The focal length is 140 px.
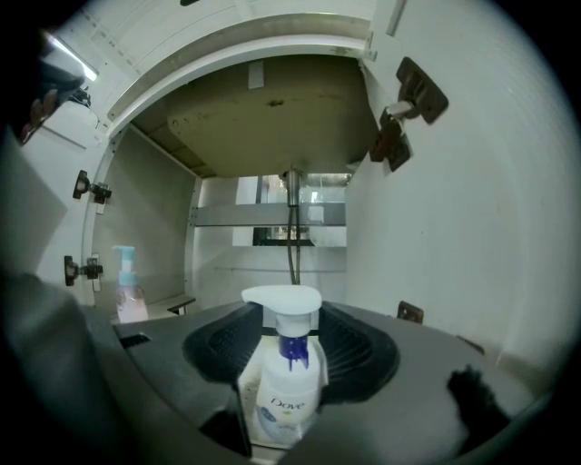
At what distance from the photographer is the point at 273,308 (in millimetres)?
97

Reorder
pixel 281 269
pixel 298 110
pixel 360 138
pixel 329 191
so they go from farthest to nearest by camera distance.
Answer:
pixel 329 191 > pixel 281 269 > pixel 360 138 > pixel 298 110

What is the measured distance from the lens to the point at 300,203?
48.5cm

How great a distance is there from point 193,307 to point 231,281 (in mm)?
254

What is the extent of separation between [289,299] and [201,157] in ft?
1.283

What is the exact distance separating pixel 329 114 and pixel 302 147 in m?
0.095

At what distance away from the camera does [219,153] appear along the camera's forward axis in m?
0.281

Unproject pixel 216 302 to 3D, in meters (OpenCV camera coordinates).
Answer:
(-0.330, 0.303, 0.503)

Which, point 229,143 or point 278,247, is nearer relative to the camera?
point 229,143

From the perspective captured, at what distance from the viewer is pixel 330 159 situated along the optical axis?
0.305m

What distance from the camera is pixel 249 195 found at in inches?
26.78

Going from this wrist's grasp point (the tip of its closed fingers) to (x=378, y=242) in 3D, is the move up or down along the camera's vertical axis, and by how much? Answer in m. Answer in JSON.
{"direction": "up", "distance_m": 0.041}

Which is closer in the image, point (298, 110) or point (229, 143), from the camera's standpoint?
point (298, 110)

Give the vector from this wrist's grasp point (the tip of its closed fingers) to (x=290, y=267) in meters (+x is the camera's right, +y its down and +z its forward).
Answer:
(-0.001, 0.061, 0.330)

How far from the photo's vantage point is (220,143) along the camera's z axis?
0.250 m

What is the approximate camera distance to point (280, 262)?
50.6cm

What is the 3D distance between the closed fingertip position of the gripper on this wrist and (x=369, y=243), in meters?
0.139

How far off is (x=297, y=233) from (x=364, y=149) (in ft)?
0.979

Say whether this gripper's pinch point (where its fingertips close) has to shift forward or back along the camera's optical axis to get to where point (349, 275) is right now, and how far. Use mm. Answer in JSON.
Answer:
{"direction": "forward", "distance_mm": 150}

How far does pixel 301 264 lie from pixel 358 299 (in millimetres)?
306

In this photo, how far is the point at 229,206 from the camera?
507 millimetres

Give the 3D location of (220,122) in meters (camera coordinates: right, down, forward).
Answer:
(-0.136, -0.205, 0.194)

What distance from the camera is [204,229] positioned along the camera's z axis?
53.5 cm

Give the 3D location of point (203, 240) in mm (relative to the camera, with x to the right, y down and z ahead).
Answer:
(-391, 34, 533)

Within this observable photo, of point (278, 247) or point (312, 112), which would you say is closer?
point (312, 112)

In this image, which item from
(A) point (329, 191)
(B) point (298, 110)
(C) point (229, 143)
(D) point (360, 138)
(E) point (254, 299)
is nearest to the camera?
(E) point (254, 299)

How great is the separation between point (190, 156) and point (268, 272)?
0.533 meters
